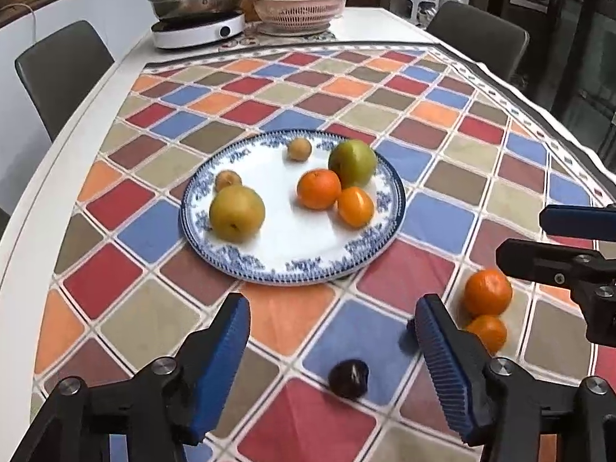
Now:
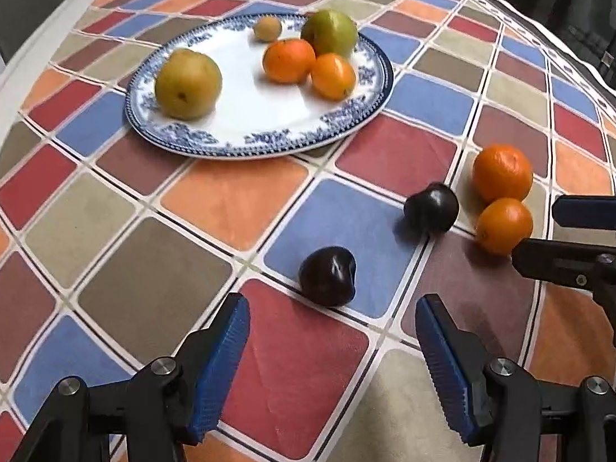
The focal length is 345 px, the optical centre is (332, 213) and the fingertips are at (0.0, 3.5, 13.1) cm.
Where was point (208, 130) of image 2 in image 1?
[256, 255]
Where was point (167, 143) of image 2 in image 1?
[224, 265]
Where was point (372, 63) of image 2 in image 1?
[388, 188]
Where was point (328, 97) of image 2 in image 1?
[351, 226]
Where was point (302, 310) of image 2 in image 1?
[329, 400]
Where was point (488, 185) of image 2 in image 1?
[474, 304]
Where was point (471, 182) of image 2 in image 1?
[462, 300]
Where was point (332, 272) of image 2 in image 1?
[352, 377]
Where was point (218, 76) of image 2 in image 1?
[262, 209]
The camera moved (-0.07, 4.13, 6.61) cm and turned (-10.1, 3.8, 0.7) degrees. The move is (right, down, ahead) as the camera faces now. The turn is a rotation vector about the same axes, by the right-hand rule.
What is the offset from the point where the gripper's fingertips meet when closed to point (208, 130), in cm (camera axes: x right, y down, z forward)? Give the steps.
Match in image 1: (256, 255)
Lens distortion: too large to triangulate
Estimated depth ~ 21.5 cm
Right of the camera ~ -8.3 cm
Down from the camera ~ -5.5 cm
From the fingertips = (right, down, depth) - fingertips = (-8.3, -5.5, 21.5) - (0.0, 3.5, 13.1) = (-8.3, -9.0, 8.4) cm
Would the fingertips close on that exact spot? no
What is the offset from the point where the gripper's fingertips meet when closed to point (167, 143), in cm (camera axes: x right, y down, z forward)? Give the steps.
Match in image 1: (224, 265)
Lens distortion: too large to triangulate
Estimated depth ~ 19.8 cm
Right of the camera ~ -10.5 cm
Down from the camera ~ -4.4 cm
From the fingertips = (right, down, depth) - fingertips = (-10.5, -4.4, 19.8) - (0.0, 3.5, 13.1) = (-10.5, -7.9, 6.7) cm
Would the fingertips close on that exact spot? no
